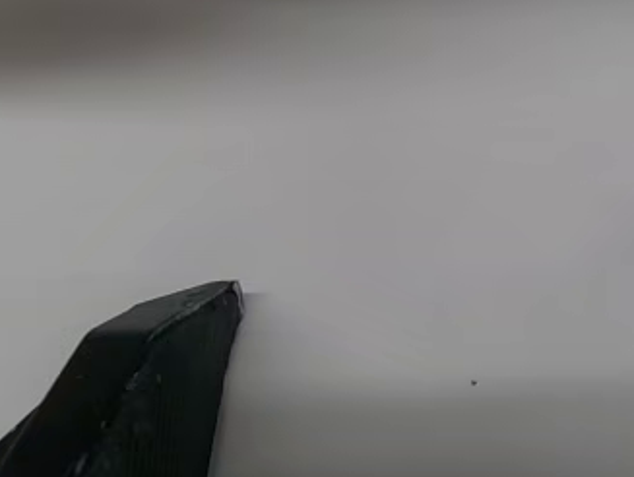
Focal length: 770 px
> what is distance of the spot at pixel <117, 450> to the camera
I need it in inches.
2.7 in, roughly.
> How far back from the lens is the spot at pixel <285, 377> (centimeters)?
About 10.2 cm from the camera.
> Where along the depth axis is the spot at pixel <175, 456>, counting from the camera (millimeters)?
It's 81 mm away.
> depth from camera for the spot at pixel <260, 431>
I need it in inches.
3.8 in, roughly.
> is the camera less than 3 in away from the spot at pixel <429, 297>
nope
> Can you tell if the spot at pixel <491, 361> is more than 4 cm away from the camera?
yep
